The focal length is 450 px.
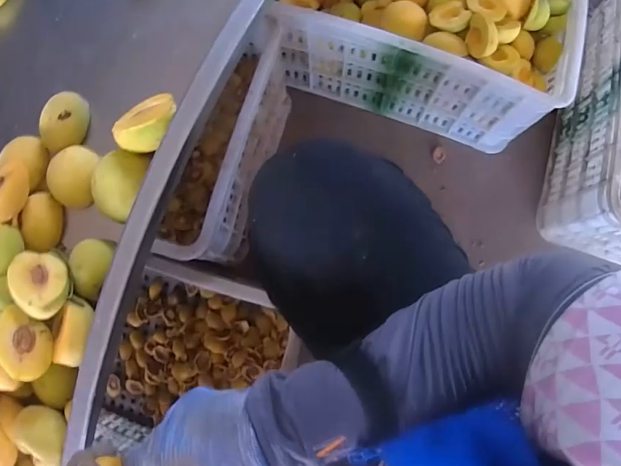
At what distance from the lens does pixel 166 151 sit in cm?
37.7

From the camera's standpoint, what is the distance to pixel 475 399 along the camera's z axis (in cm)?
27.2

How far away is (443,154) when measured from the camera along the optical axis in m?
0.816

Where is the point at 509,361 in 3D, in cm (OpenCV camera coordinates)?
(12.7, 8.6, 26.3)

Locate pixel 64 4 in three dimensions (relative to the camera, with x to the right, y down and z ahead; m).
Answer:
(-0.338, -0.285, 0.466)

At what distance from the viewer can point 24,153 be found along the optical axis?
0.399m

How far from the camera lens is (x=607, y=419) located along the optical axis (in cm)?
13.6

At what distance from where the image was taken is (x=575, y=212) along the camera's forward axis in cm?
64.4

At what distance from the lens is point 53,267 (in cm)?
37.4

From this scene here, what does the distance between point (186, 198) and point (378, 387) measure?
0.500 meters

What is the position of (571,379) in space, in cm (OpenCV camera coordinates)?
(12.0, 7.3, 17.8)

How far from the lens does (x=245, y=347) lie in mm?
760

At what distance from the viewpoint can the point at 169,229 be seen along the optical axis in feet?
2.273

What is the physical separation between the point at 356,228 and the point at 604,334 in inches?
7.02
